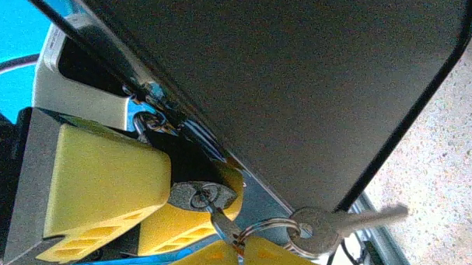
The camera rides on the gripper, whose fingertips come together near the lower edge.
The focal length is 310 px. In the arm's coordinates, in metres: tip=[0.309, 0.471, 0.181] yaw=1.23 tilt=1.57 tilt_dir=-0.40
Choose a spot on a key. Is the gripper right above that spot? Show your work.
Key: pixel (225, 225)
Where the gripper would land: (242, 254)
Offset right in the picture ≈ -0.007 m
Offset up in the picture ≈ -0.005 m (measured parallel to the ground, though from here the point appears above the landing spot)
Picture right, in the arm's axes = (cos(yaw), sin(yaw)) = (cos(1.23), sin(1.23)) = (0.334, 0.942)
Picture up, in the arm's axes = (-sin(yaw), cos(yaw)) = (-0.942, 0.334)
Move = offset right · picture right + offset up · picture up = -0.007 · (0.334, 0.942) + (-0.005) · (-0.942, 0.334) = (0.002, -0.008) m
Goal = tip + move = (0.309, 0.471) + (0.002, -0.008) = (0.311, 0.463) m
Length of the move = √(0.002² + (-0.008)²) = 0.008 m
Lined up (within 0.02 m)? 0.008 < 0.02, so yes
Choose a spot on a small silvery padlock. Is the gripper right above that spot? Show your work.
Small silvery padlock: pixel (196, 195)
Where the gripper would land: (242, 254)
Offset right in the picture ≈ -0.012 m
Offset up in the picture ≈ -0.014 m (measured parallel to the ground, though from here the point appears above the landing spot)
Picture right, in the arm's axes = (cos(yaw), sin(yaw)) = (cos(1.23), sin(1.23)) = (0.334, 0.942)
Picture up, in the arm's axes = (-sin(yaw), cos(yaw)) = (-0.942, 0.334)
Move = offset right · picture right + offset up · picture up = -0.012 · (0.334, 0.942) + (-0.014) · (-0.942, 0.334) = (0.009, -0.016) m
Goal = tip + move = (0.309, 0.471) + (0.009, -0.016) = (0.318, 0.455) m
Length of the move = √(0.009² + (-0.016)²) = 0.018 m
Lined up (within 0.02 m)? 0.018 < 0.02, so yes
